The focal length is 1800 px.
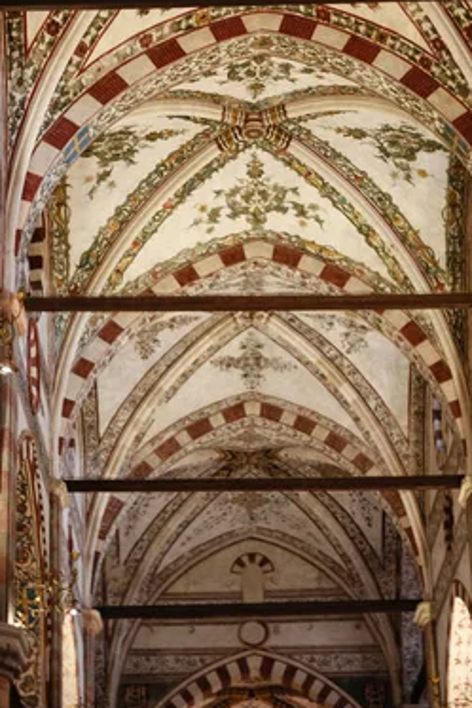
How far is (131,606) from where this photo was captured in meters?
29.3

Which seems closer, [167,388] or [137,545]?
[167,388]

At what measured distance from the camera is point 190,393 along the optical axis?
89.9 feet

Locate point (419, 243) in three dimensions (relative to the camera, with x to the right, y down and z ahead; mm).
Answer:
(2228, -1333, 21803)

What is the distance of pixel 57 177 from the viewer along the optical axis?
18451 millimetres

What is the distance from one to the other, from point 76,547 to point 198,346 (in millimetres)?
3354

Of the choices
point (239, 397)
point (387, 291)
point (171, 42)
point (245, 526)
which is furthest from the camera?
point (245, 526)

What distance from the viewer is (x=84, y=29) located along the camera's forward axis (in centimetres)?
1760

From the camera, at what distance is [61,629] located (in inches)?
841

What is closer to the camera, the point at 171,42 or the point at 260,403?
the point at 171,42

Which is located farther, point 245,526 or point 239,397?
point 245,526

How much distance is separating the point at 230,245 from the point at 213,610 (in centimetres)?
660

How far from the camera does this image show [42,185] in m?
18.1

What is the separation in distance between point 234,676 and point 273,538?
2.82 m

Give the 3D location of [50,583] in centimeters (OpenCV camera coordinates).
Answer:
(-193, 238, 1871)

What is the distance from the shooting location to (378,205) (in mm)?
21753

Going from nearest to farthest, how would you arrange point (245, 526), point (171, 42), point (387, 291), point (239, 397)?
point (171, 42) < point (387, 291) < point (239, 397) < point (245, 526)

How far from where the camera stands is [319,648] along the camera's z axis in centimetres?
3485

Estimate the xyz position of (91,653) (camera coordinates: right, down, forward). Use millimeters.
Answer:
(-2226, 4626, 27830)

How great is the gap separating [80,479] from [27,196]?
21.7ft

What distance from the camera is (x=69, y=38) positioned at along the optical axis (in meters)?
17.5

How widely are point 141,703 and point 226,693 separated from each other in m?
3.29

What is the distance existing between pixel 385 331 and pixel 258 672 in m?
13.1
